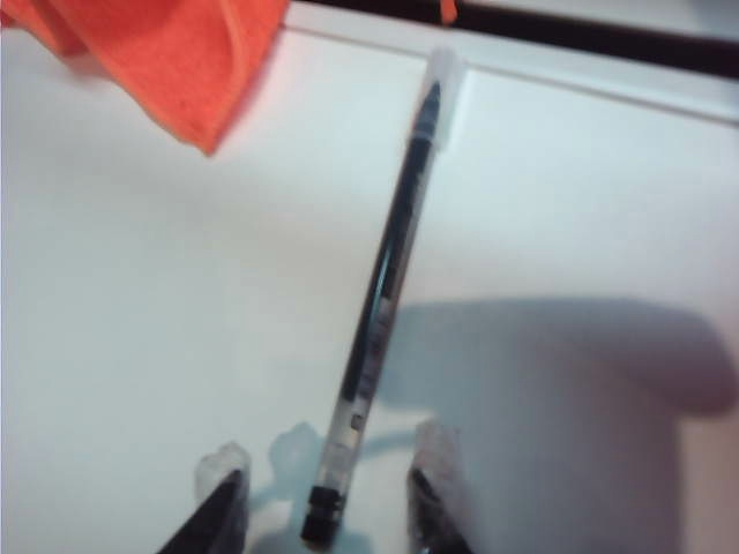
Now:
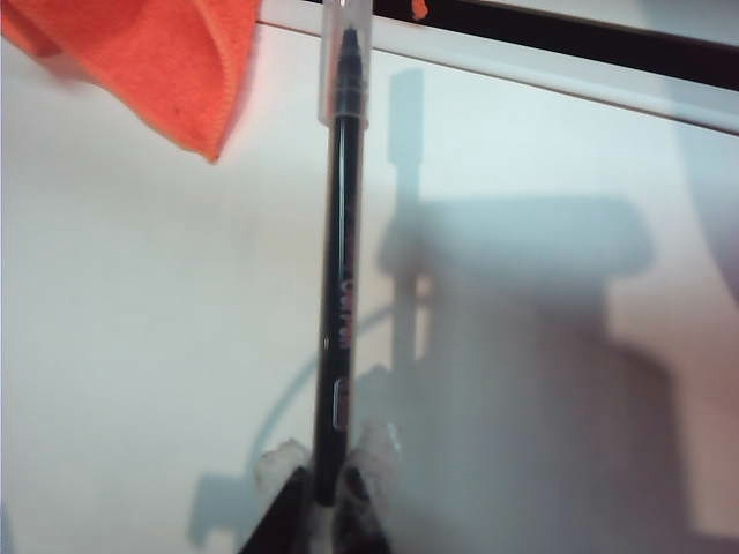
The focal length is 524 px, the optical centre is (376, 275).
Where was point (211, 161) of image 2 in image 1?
[208, 154]
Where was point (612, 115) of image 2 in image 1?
[662, 117]
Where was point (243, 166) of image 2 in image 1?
[240, 161]
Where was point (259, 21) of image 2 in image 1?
[283, 24]
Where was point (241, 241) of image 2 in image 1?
[223, 237]
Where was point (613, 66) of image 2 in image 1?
[664, 67]
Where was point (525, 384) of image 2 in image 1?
[541, 426]
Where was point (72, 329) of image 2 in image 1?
[24, 321]
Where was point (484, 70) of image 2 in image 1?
[514, 71]
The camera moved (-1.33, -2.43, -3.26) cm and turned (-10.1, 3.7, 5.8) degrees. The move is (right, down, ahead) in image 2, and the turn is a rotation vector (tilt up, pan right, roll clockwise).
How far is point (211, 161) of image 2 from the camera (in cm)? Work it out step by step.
In image 1: (208, 154)
Lens distortion: small
With the camera's turn undone = (208, 154) rotated by (10.1, -3.7, -5.8) degrees = (142, 69)
Parallax in y = 69 - 161 = -92 px
Pixels from centre = 69 - 275 = -206 px
Depth = (focal length · move down - pixels from centre · move ahead) / parallax = (524 · (-2.43) - (-206) · (-3.26)) / (-92) = (-1273.32 - 671.56) / (-92) = -1944.88 / (-92) = 21.1 cm
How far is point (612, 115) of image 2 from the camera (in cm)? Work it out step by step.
In image 1: (662, 117)
Lens distortion: small
With the camera's turn undone = (662, 117) rotated by (10.1, -3.7, -5.8) degrees = (617, -12)
Parallax in y = -12 - 115 = -127 px
Pixels from centre = -12 - 275 = -287 px
Depth = (focal length · move down - pixels from centre · move ahead) / parallax = (524 · (-2.43) - (-287) · (-3.26)) / (-127) = (-1273.32 - 935.62) / (-127) = -2208.94 / (-127) = 17.4 cm
